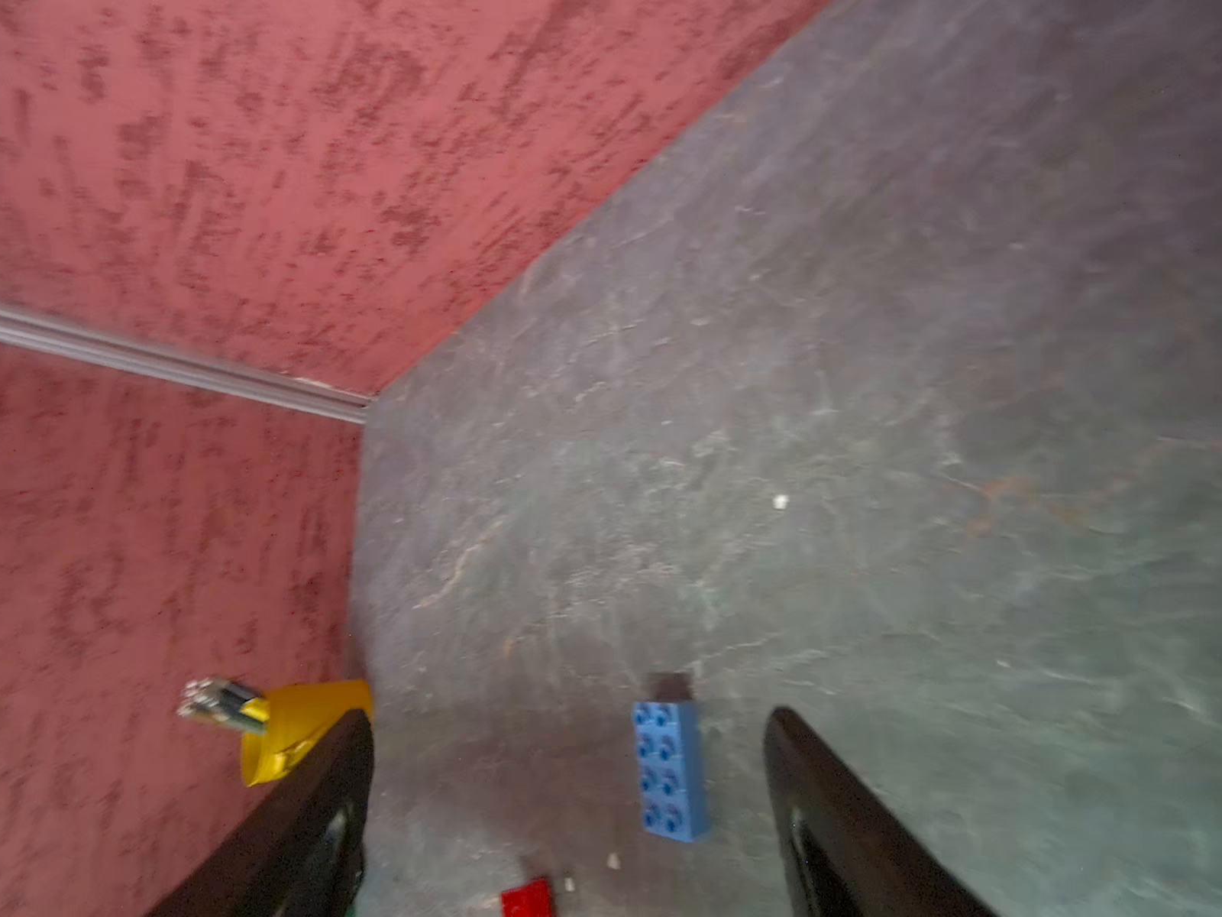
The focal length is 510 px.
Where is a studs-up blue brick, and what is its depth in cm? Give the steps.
Location: (670, 769)
Opposite edges: (639, 774), (701, 768)
Size in the image = √((701 − 639)² + (774 − 768)²) = 62 px
Physical size ≈ 3.6 cm
Depth = focal length × physical size / size in the image = 510 × 3.6 / 62 = 29.6 cm
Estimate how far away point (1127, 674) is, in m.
0.182
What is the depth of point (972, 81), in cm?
25.1
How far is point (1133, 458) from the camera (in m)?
0.190
